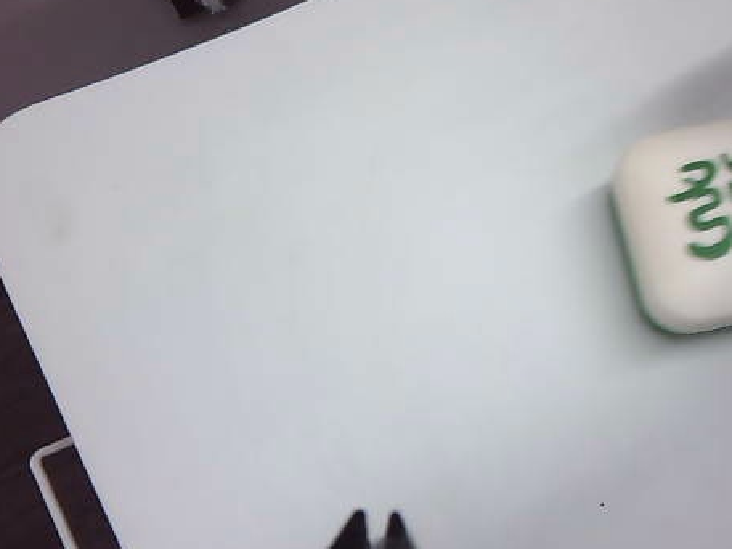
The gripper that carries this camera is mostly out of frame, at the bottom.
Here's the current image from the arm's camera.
left/right shift for the mahjong at pixel x=719, y=227 (m):
0.141 right
forward distance from fingertips along the gripper's axis to the mahjong at pixel x=719, y=227 (m):
0.253
